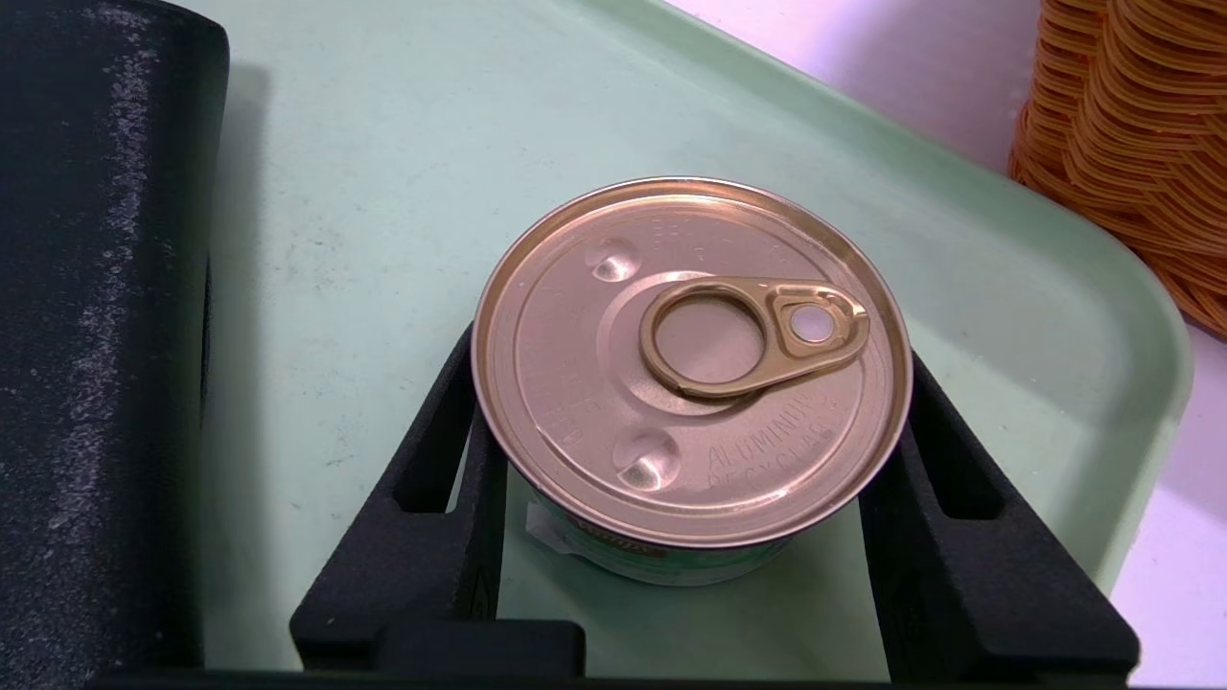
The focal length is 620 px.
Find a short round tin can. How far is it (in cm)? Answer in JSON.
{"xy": [692, 353], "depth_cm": 9.5}
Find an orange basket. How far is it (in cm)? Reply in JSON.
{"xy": [1118, 151], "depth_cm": 12.3}
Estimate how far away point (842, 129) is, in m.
0.167
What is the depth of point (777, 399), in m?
0.091
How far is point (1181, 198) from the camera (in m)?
0.123
